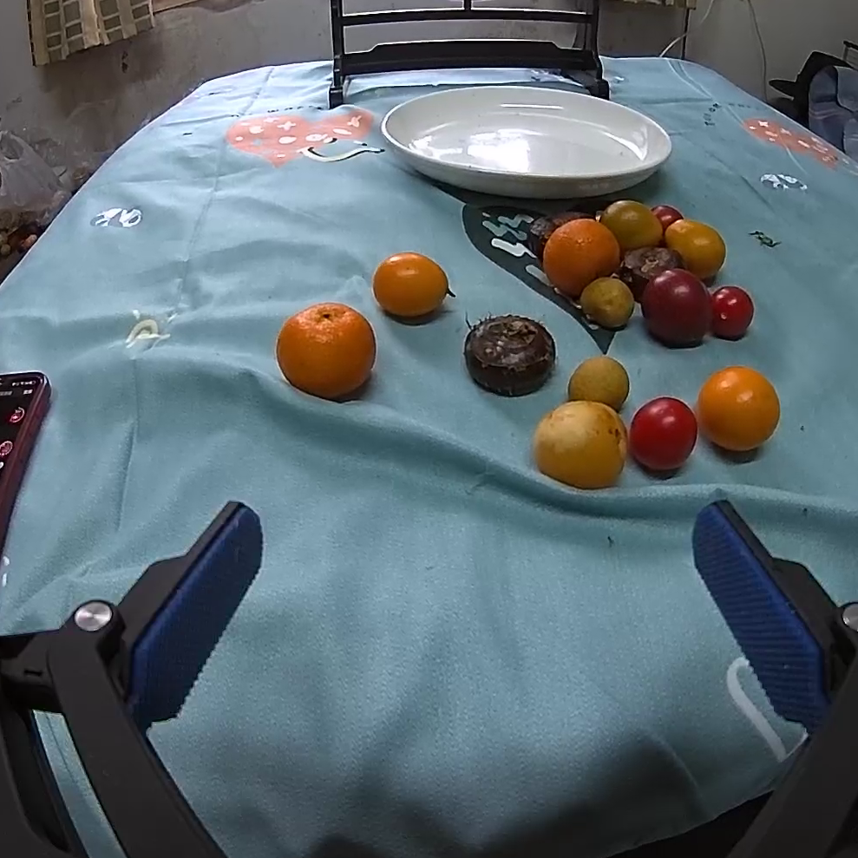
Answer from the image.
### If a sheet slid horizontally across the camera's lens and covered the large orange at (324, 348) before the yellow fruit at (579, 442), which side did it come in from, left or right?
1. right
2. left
2.

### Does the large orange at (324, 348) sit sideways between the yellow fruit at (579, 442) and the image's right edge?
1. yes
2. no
2.

